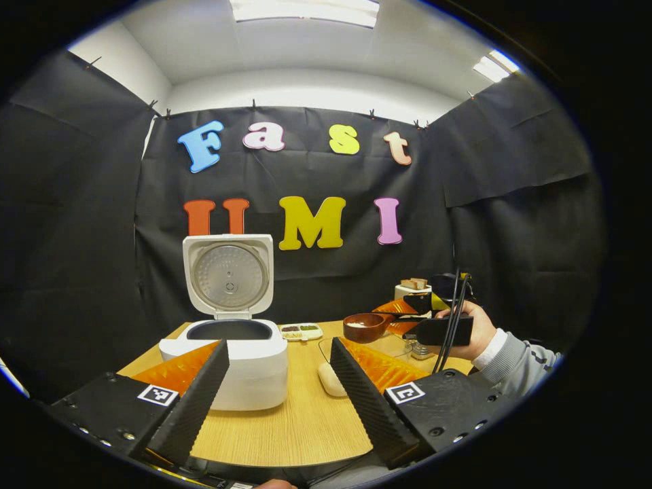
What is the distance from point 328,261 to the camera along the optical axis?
1.02 m

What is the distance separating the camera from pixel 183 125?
79.0 cm

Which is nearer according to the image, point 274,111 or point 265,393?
point 265,393

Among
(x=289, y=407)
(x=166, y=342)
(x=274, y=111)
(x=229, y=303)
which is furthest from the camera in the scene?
(x=274, y=111)

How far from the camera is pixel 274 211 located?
94.2 cm

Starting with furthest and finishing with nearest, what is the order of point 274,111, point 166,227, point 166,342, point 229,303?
point 274,111 > point 166,227 > point 229,303 > point 166,342

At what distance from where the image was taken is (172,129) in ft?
2.52

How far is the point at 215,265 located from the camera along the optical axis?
0.46 metres

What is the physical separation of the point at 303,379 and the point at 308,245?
2.231ft

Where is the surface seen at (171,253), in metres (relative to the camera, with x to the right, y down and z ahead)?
(-0.654, 0.042, 0.756)

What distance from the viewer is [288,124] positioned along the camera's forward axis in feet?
3.18

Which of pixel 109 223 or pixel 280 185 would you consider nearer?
pixel 109 223

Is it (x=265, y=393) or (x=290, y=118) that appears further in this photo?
(x=290, y=118)

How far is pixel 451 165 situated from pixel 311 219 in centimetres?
93.1

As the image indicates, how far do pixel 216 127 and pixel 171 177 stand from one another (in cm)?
37.8

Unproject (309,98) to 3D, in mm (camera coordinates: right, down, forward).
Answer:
(-46, -1003, 1037)

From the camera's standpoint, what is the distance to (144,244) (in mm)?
700

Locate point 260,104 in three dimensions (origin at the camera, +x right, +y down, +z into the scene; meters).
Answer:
(-0.319, -0.903, 0.945)

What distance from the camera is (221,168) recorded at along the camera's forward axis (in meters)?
0.86

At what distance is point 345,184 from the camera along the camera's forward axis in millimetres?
1048

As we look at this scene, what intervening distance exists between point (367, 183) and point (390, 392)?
3.631 feet

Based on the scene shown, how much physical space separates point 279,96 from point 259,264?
116.7 cm

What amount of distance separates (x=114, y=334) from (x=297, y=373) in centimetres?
74.1
